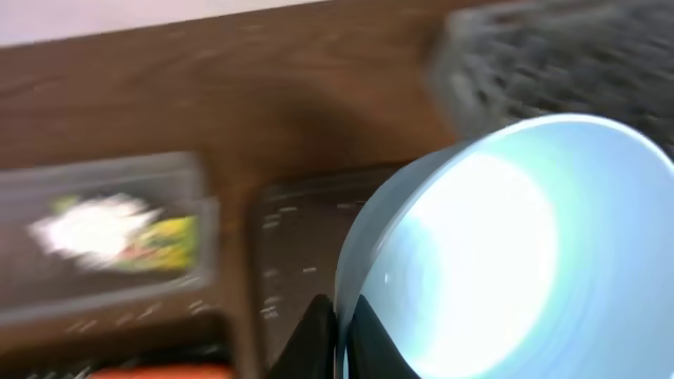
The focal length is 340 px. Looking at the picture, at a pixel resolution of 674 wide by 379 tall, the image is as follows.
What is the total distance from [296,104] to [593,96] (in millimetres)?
448

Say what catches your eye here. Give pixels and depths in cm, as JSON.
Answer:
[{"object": "yellow-green wrapper", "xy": [169, 240], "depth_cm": 38.8}]

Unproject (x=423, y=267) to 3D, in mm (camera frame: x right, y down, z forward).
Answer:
(26, 24, 106)

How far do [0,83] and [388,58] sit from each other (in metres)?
0.541

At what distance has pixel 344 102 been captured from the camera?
1.629ft

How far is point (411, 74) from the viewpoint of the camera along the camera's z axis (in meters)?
0.526

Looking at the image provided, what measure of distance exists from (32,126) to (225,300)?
0.346 meters

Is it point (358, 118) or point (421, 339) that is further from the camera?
point (358, 118)

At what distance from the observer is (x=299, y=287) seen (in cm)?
39.4

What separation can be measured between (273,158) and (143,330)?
0.805ft

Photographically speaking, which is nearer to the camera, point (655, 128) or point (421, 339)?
point (421, 339)

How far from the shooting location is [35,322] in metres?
0.359

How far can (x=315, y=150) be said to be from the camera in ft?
1.523

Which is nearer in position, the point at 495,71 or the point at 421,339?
the point at 421,339

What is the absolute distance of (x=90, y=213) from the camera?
0.348m

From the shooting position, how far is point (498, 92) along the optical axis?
50.6 cm

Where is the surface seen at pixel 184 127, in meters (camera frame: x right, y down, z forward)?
(-0.208, -0.083, 0.458)

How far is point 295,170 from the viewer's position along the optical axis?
1.480ft
